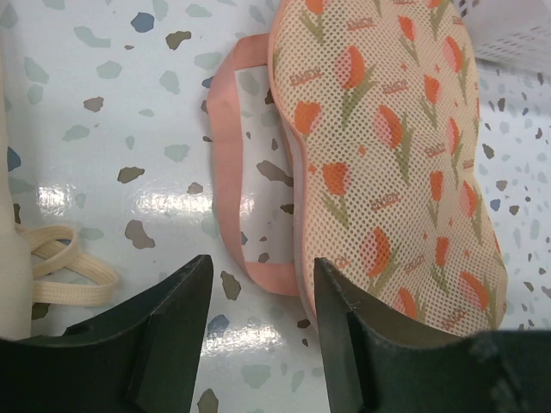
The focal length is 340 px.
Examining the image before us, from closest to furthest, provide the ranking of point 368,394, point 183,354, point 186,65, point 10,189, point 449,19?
point 368,394 → point 183,354 → point 10,189 → point 186,65 → point 449,19

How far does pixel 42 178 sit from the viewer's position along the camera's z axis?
17.4 centimetres

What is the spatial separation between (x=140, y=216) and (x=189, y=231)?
2.9 centimetres

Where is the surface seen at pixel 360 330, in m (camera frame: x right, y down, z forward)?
(0.017, 0.026, 0.073)

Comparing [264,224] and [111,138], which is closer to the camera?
[111,138]

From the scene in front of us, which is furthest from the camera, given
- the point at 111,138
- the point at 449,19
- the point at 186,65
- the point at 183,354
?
the point at 449,19

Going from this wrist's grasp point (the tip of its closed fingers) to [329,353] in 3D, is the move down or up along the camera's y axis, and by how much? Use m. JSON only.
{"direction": "down", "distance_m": 0.022}

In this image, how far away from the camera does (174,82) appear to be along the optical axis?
213 millimetres

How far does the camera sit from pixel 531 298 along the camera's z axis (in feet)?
1.132

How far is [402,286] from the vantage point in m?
0.217

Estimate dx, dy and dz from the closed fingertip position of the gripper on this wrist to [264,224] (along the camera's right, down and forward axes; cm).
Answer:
(-0.3, -1.4, 7.8)

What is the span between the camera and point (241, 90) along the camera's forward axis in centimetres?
23.3

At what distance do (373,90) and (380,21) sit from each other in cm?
5.4

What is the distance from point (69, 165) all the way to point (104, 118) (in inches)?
1.32

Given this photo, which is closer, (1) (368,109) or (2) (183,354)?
(2) (183,354)

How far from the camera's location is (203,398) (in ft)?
0.636

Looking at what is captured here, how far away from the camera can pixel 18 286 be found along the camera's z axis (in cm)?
13.4

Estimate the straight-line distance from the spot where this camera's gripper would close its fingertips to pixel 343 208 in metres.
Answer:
0.076

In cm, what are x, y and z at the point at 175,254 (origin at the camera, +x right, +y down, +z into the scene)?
(-6.3, 2.7, 19.8)

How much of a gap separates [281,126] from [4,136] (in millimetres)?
157

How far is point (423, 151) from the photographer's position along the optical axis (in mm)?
227

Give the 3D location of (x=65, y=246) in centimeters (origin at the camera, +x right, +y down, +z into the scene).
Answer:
(-11.1, 1.9, 17.2)

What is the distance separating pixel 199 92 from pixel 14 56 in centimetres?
9.8

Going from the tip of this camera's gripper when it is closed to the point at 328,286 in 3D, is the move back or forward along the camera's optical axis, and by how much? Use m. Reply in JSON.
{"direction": "back", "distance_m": 0.039}

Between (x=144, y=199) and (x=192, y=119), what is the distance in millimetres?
60

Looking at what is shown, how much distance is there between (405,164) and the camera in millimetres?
221

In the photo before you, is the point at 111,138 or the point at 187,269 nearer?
the point at 187,269
